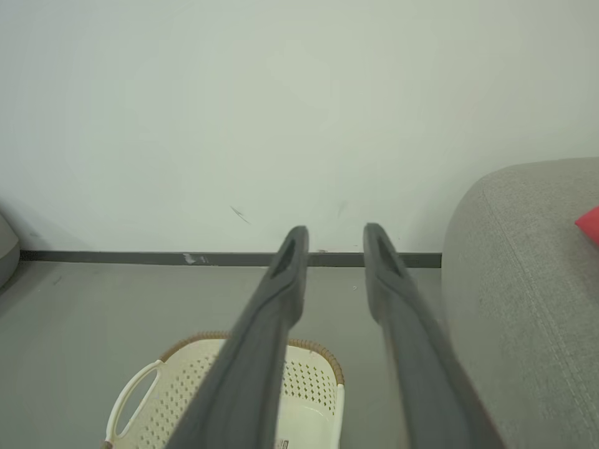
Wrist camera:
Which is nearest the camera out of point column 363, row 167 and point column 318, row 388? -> point column 318, row 388
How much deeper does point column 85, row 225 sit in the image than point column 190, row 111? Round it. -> 30 cm
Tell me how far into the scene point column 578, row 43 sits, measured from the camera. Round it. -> 40 cm
